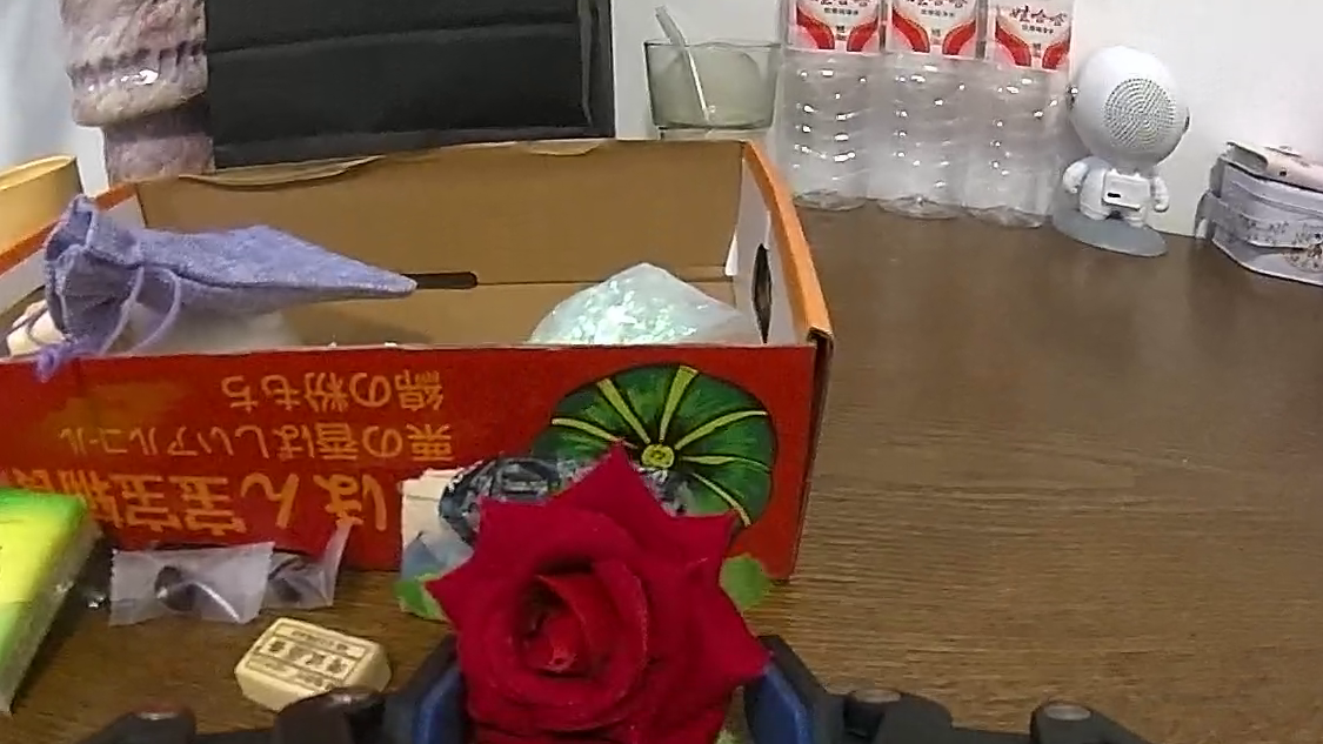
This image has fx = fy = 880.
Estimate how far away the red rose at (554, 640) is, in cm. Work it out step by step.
Actual size ≈ 4.1 cm
Edge pixels: (462, 670), (723, 588)
Size in pixels = √((723 - 462)² + (670 - 588)²) = 274 px
Depth = focal length × actual size / size in pixels = 880 × 4.1 / 274 = 13.2 cm
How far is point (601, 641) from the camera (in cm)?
12.7
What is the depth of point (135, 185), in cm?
40.4
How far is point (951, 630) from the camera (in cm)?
21.2
